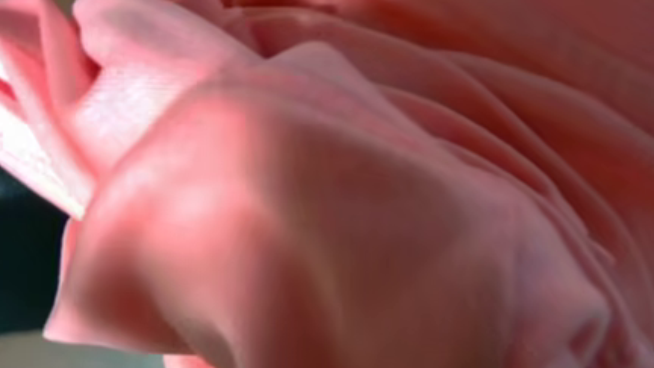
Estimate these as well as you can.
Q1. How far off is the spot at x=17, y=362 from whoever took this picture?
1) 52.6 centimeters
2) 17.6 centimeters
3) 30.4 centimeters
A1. 3

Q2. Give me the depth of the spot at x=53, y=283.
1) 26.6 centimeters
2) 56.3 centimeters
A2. 1

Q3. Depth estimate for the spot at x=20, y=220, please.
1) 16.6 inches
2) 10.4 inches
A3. 2

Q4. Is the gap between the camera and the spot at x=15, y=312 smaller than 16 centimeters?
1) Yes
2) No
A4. 2

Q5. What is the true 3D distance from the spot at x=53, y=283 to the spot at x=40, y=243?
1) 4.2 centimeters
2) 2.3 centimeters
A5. 2

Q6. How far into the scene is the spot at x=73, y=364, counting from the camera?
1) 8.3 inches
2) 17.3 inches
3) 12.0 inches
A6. 3

